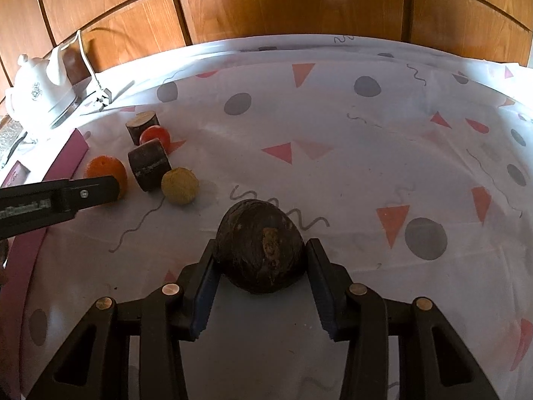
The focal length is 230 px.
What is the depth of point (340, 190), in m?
0.147
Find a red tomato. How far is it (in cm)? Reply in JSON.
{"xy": [155, 131], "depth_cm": 18.6}
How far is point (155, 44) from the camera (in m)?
0.355
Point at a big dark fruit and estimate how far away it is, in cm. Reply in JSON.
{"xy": [258, 252], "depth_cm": 10.1}
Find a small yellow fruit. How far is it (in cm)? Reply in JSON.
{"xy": [178, 184], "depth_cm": 14.4}
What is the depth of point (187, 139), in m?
0.205
